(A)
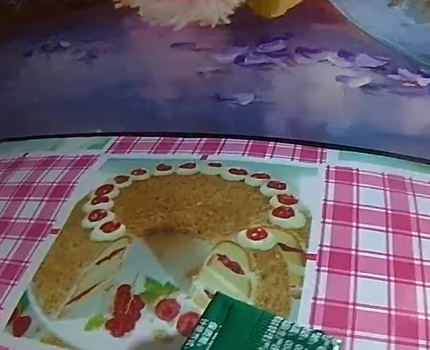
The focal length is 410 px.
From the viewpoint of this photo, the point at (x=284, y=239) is 16.4 centimetres away.
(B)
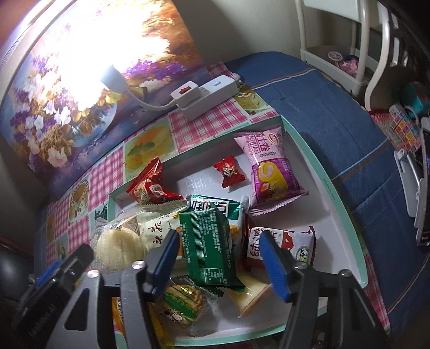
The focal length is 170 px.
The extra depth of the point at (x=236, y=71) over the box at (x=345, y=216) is 18.8 centimetres.
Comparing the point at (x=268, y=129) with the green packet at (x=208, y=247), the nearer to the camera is the green packet at (x=208, y=247).
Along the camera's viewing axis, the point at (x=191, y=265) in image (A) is 15.7 centimetres out.
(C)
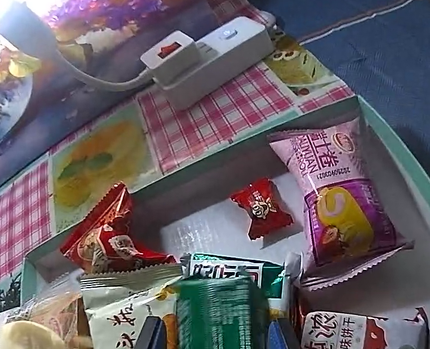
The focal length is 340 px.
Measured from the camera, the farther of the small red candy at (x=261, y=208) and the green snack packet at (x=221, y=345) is the small red candy.
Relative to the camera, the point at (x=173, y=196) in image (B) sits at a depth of 18.7 centimetres.
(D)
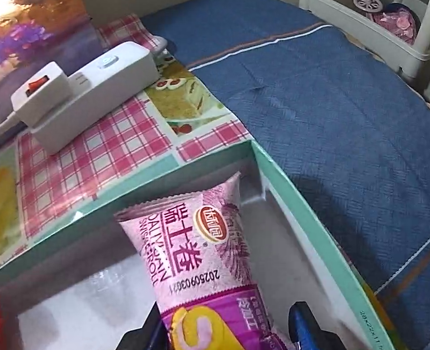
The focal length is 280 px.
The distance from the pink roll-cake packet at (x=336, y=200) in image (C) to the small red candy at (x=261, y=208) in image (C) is 5.3 centimetres.
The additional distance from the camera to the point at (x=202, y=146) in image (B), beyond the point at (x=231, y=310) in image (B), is 6.6 centimetres.
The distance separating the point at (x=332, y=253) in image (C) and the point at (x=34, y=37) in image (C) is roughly 26.3 centimetres.
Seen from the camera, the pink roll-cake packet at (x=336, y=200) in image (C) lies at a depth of 17.5 centimetres.
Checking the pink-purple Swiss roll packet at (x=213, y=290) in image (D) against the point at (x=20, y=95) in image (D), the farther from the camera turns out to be the point at (x=20, y=95) in image (D).
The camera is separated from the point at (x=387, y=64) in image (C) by 27.0 centimetres.
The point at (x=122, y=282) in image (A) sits 15.5 centimetres from the camera.
